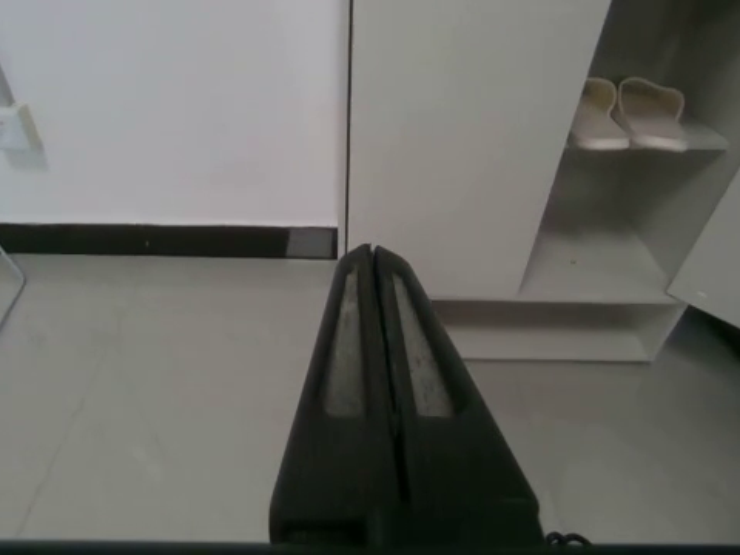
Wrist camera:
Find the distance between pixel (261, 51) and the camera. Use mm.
879 mm
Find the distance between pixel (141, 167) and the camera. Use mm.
1007 mm
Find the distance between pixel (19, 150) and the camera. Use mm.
969 mm
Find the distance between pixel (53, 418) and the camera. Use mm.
817 mm
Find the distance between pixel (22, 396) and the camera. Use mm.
842 mm
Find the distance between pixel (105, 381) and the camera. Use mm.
878 mm
